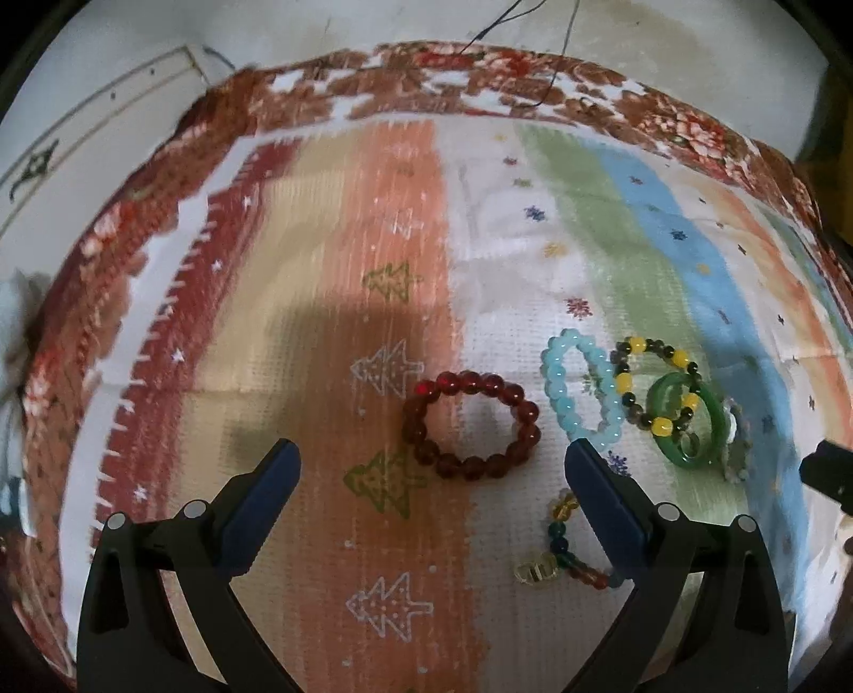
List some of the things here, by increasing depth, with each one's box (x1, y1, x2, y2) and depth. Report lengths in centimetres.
multicolored bead bracelet: [548, 490, 624, 590]; 15.2 cm
red bead bracelet: [403, 370, 541, 481]; 17.0 cm
light blue bead bracelet: [541, 328, 624, 452]; 17.7 cm

